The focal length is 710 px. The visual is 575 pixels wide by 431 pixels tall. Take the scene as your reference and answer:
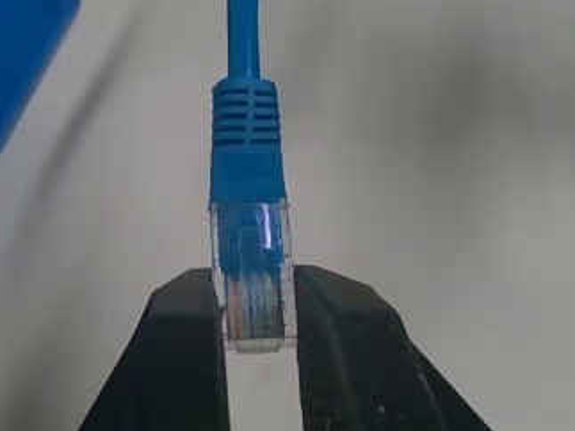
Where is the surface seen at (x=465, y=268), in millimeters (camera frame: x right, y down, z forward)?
(61, 18, 255)

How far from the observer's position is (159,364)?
0.231ft

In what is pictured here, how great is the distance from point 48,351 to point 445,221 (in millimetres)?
158

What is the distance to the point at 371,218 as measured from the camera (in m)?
0.249

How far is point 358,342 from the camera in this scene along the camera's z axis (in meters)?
0.076

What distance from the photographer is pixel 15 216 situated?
0.180m

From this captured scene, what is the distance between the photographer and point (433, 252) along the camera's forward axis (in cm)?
25.3

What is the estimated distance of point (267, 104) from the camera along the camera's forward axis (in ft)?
0.358

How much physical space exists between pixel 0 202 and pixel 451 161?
18.4 cm

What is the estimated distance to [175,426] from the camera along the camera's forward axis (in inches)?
2.52

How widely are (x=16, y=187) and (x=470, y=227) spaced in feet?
0.545

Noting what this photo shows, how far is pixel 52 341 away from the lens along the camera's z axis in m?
0.163

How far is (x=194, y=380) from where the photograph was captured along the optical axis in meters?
0.069

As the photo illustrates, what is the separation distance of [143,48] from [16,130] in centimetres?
6.4

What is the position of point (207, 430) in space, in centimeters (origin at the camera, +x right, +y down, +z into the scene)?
(-0.7, 2.0, 6.4)

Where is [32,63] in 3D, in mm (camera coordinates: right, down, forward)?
(-67, -40, 179)

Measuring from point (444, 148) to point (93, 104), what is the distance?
150 millimetres
